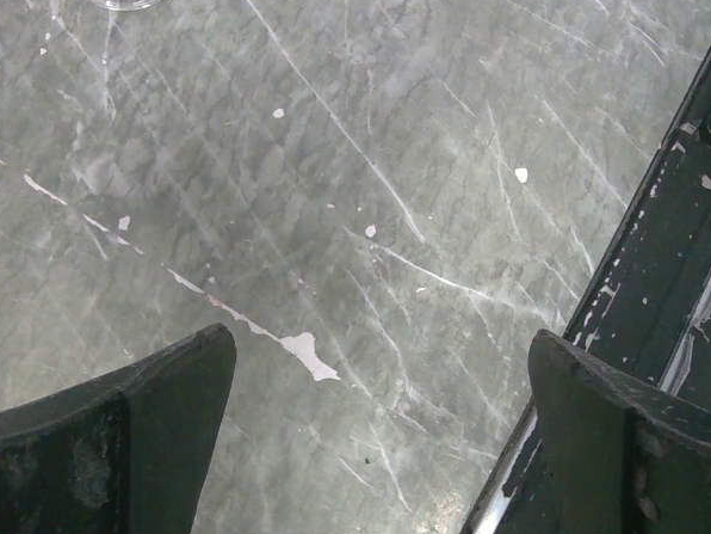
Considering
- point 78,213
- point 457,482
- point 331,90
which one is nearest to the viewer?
point 457,482

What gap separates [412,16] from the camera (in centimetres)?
34.9

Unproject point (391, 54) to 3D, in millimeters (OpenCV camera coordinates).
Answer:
(25, -140, 341)

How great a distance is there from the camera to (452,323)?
30.2 cm

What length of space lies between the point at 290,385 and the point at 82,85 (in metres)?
0.219

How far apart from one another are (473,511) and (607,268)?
0.556 ft

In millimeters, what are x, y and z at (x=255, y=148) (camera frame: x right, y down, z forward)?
(-60, -72, 320)

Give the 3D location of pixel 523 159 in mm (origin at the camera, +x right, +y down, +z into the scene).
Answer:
(110, -70, 329)

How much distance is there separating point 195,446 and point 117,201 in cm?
22.4

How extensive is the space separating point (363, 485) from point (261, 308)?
113mm

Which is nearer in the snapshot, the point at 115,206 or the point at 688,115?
the point at 115,206

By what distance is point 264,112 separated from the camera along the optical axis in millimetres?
326

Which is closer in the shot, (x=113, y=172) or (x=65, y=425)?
(x=65, y=425)

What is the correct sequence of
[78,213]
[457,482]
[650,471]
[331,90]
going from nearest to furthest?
[650,471]
[457,482]
[78,213]
[331,90]

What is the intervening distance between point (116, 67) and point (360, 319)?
8.46 inches

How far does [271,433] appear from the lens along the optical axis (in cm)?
28.3

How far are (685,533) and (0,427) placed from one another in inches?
3.84

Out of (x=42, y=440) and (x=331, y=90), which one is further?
(x=331, y=90)

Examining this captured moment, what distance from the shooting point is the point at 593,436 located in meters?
0.095

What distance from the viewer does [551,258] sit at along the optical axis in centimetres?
31.4

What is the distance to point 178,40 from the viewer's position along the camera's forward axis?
13.18 inches

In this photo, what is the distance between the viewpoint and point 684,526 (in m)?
0.064

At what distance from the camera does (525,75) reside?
34.3cm
